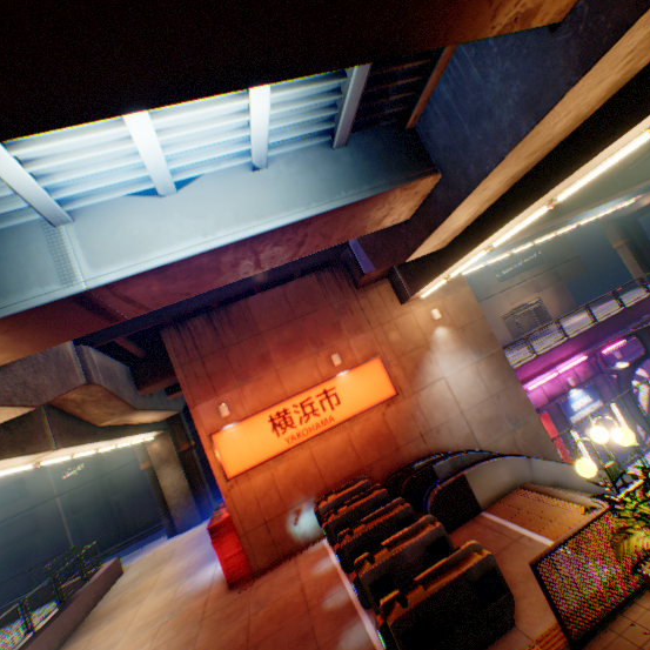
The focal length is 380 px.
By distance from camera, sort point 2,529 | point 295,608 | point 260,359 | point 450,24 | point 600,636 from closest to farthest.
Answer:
point 450,24, point 600,636, point 295,608, point 260,359, point 2,529

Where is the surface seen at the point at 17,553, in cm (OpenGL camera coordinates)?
(-2482, -1836, -3203)

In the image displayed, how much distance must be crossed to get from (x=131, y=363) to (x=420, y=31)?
54.3 ft

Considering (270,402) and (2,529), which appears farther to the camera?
(2,529)

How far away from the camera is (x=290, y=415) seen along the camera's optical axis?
13.6 metres

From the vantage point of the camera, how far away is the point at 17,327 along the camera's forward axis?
21.3 ft

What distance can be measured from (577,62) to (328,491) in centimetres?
1274

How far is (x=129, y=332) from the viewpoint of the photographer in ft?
44.7

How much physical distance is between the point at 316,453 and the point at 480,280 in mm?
38182

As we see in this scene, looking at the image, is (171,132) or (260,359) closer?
(171,132)

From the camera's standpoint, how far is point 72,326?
7384mm

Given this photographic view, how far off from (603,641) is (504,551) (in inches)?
108

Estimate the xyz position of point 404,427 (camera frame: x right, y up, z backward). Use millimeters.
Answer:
(3079, -3865, -14399)

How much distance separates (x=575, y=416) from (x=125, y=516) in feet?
123

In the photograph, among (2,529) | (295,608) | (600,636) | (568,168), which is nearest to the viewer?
(600,636)

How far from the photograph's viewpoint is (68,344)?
11.4m

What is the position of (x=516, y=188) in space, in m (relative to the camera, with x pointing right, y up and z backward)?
(4.23, 3.01, -8.02)

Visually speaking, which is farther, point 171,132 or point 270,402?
point 270,402

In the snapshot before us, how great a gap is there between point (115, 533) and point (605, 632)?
4043 centimetres

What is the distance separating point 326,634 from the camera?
8039 mm

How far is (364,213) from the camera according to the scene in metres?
8.27

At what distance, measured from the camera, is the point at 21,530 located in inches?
1285

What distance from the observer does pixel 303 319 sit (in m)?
14.7
